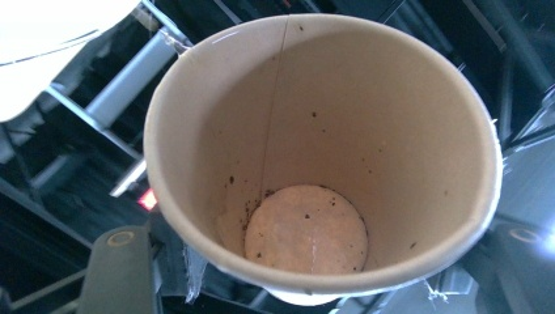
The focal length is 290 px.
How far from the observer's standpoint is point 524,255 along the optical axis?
55 millimetres

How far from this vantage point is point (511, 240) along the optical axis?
5.8cm

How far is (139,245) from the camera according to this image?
5.9 centimetres

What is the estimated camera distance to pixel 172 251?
0.07m

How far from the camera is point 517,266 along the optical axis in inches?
2.10

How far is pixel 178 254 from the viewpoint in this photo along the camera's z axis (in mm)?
66

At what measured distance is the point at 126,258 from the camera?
0.06 metres

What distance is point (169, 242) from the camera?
0.212 feet
